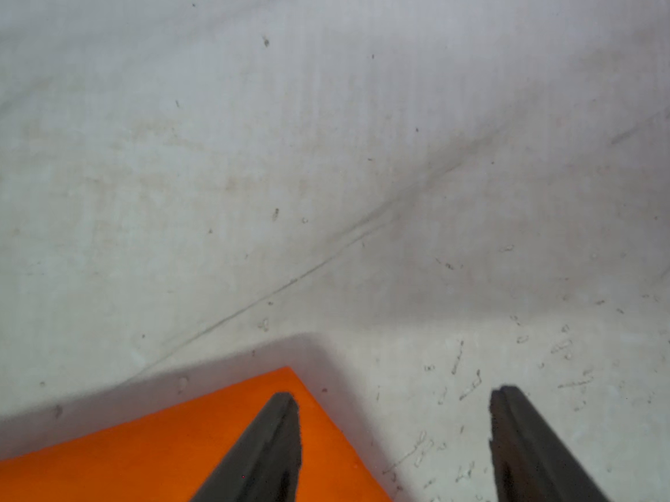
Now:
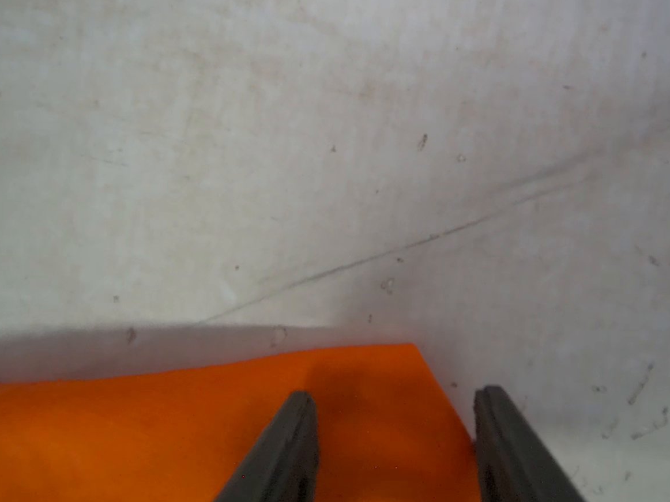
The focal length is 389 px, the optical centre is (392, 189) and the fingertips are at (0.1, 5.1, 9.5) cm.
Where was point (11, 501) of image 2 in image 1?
out of view
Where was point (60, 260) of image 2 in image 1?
out of view
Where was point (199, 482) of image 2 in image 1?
out of view
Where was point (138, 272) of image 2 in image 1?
[61, 358]
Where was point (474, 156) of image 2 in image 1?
[314, 217]
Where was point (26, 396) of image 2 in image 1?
out of view
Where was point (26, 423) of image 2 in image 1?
out of view
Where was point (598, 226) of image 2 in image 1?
[408, 250]
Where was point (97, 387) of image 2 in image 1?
[30, 460]
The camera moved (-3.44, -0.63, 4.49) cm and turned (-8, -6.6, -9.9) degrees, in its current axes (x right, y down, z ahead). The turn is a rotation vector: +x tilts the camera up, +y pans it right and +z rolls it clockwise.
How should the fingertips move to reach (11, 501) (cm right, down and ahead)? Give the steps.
Match in image 1: out of view, so can't triangulate
Depth by eye ≈ 9.7 cm
Right of the camera ≈ -9.5 cm
Down from the camera ≈ 7.3 cm
From the fingertips = (right, down, depth) − fingertips = (-9.5, 7.3, 9.7) − (0.1, 5.1, 9.5) = (-9.6, 2.2, 0.2) cm
If I closed now, would that point be between the fingertips? no
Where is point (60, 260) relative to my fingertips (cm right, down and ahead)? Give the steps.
Match in image 1: out of view, so can't triangulate
Depth by eye ≈ 10.8 cm
Right of the camera ≈ -9.2 cm
Down from the camera ≈ 1.8 cm
From the fingertips = (right, down, depth) − fingertips = (-9.2, 1.8, 10.8) − (0.1, 5.1, 9.5) = (-9.3, -3.3, 1.3) cm
If I closed now, would that point be between the fingertips? no
